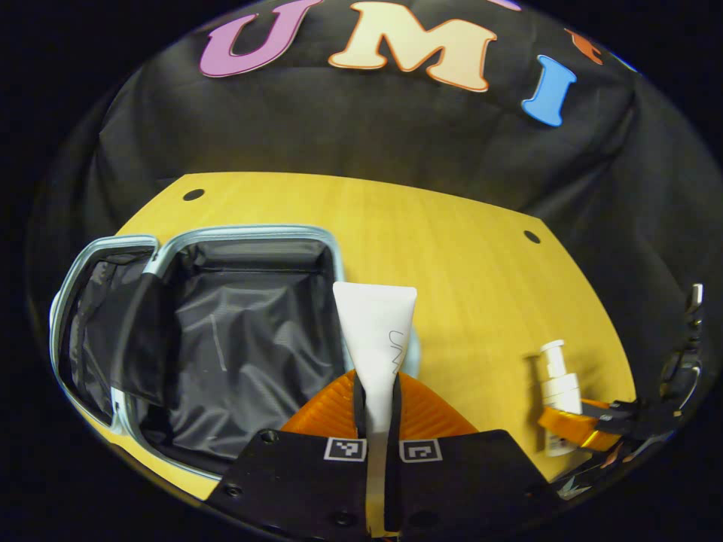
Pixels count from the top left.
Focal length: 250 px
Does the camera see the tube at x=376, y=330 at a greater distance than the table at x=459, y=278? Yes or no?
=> No
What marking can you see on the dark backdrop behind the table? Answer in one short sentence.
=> It has large colorful letters that include U, M and I.
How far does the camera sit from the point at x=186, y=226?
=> Roughly 38.5 centimeters
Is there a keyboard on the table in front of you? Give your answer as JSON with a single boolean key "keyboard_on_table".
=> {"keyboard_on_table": false}
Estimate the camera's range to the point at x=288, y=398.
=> Roughly 21.1 centimeters
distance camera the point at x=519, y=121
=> Roughly 37.9 centimeters
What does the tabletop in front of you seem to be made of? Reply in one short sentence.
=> It seems to be made of light, yellowish wood or a wood-look laminate.
